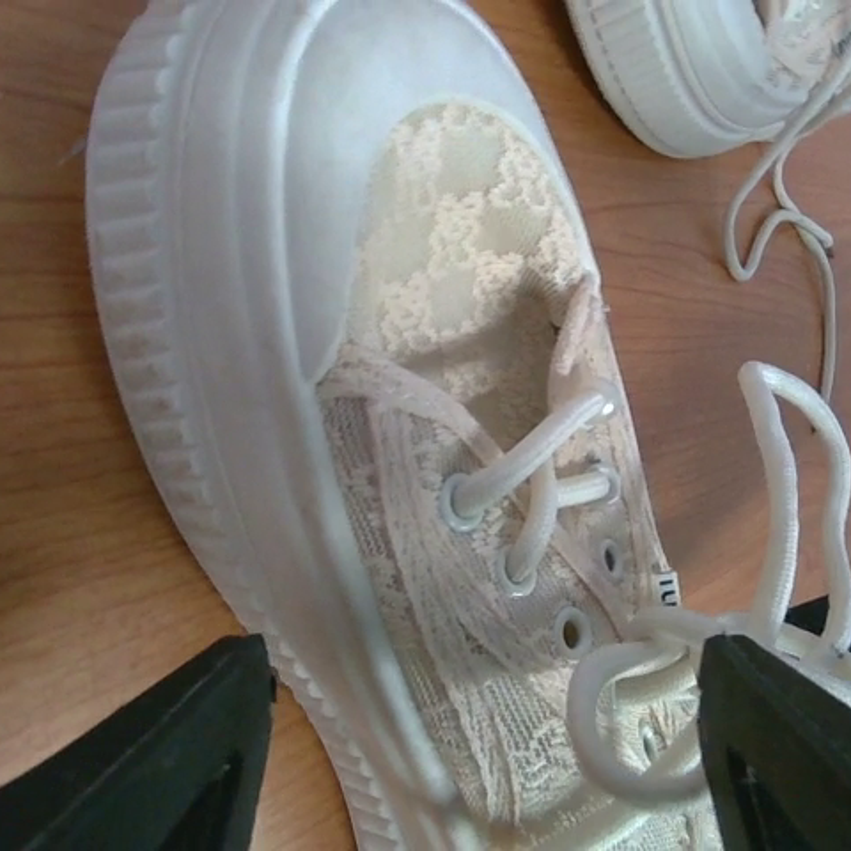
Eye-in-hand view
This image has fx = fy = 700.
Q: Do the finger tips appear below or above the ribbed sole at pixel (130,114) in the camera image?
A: In the camera image, the finger tips are below the ribbed sole at pixel (130,114).
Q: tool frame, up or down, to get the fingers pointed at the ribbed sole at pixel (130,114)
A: The gripper should go up.
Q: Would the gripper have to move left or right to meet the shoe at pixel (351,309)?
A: For the shoe at pixel (351,309), it's left.
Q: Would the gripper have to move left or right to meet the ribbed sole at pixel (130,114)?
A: For the ribbed sole at pixel (130,114), it's left.
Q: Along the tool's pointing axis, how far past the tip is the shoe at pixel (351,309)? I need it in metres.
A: About 0.023 metres, forward only.
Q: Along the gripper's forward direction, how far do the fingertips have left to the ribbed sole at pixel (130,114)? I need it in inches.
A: It's 1.4 inches.
